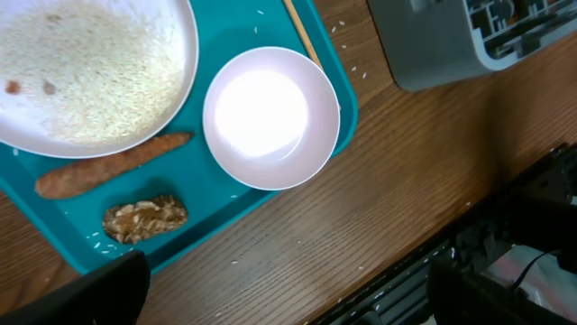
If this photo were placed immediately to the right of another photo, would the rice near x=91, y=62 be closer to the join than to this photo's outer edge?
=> yes
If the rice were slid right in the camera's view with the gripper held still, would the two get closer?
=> yes
